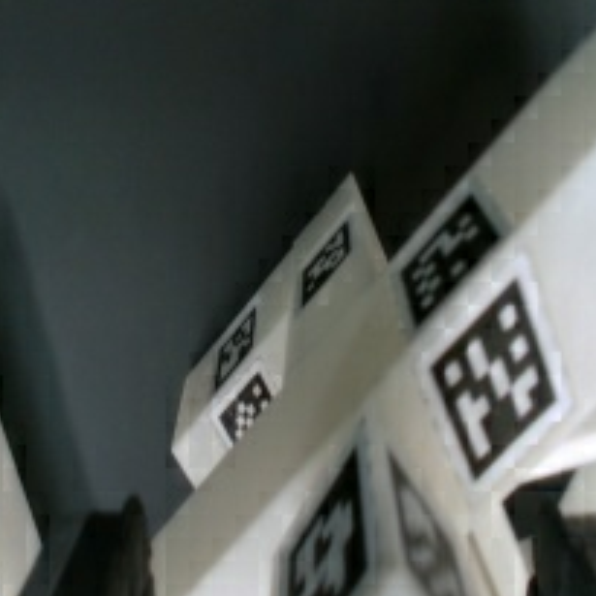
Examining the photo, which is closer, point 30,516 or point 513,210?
point 513,210

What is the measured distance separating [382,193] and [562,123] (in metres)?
0.09

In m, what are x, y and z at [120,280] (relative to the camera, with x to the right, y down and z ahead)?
(-0.076, -0.004, 0.201)

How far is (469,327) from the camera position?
0.10 meters

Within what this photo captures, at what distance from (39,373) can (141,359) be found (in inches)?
1.84

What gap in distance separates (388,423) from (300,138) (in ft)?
0.34

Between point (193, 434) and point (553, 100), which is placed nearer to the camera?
point (553, 100)

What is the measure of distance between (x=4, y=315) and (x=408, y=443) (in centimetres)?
18.7

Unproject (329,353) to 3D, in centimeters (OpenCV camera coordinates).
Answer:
(0.8, 0.8, 11.9)

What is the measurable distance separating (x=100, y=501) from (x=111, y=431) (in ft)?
0.08

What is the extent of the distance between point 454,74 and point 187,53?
0.343ft

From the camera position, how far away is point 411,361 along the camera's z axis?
0.10 m

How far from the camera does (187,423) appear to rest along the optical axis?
0.18 meters

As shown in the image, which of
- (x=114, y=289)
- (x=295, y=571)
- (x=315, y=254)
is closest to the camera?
(x=295, y=571)

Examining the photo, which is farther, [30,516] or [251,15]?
[30,516]

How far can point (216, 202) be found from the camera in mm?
192

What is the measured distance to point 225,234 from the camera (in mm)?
195

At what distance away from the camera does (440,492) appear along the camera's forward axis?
102mm

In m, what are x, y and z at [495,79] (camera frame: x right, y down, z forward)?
(0.078, -0.048, 0.179)

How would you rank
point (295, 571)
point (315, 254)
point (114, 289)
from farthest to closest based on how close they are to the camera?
point (114, 289) > point (315, 254) > point (295, 571)

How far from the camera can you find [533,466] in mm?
100

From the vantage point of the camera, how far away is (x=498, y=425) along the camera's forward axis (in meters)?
0.10

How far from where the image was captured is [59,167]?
0.628ft
